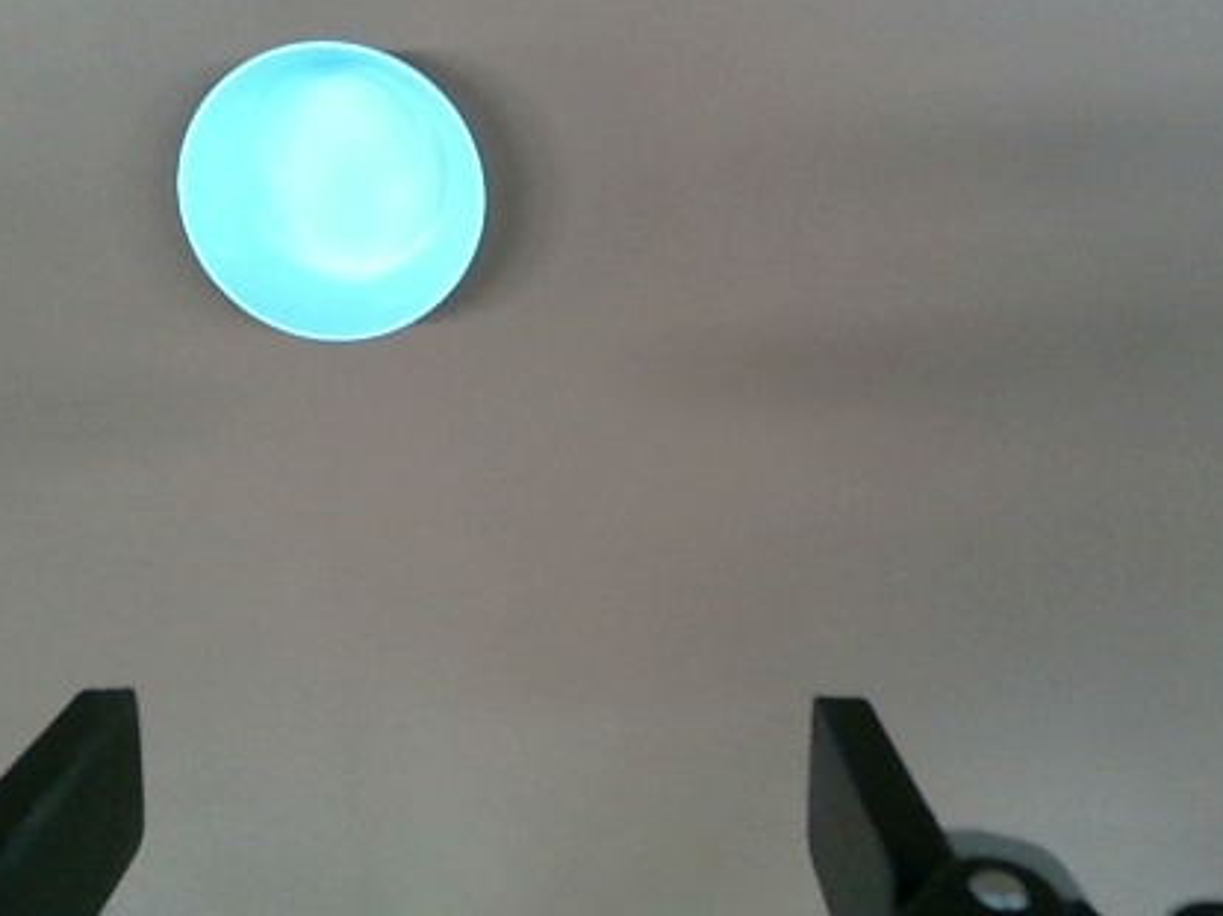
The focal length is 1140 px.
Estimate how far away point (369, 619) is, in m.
0.558
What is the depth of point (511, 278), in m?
0.508
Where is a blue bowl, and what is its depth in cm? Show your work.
Pixel: (331, 189)
Endpoints: (178, 192), (487, 192)
Span in the image = 487 − 178 = 309 px
Real span ≈ 12.4 cm
Depth = focal length × real span ÷ span in the image = 1140 × 12.4 ÷ 309 = 45.7 cm
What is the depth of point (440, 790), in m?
0.589
